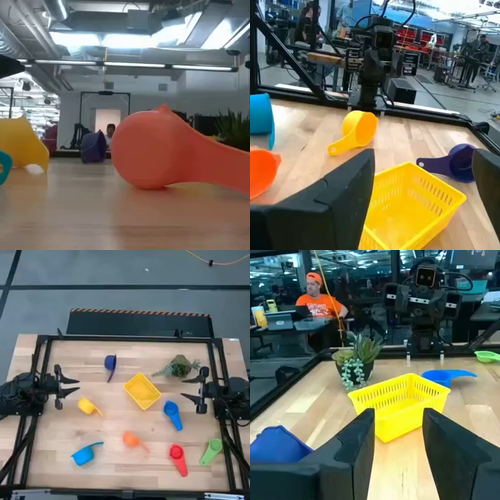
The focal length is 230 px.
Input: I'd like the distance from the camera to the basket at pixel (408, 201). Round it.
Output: ~0.37 m
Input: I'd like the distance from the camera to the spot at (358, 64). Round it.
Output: ~0.57 m
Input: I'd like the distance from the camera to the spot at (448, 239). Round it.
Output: ~0.31 m
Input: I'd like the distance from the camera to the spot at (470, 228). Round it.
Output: ~0.33 m
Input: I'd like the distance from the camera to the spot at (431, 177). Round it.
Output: ~0.34 m
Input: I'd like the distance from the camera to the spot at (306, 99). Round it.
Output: ~0.74 m
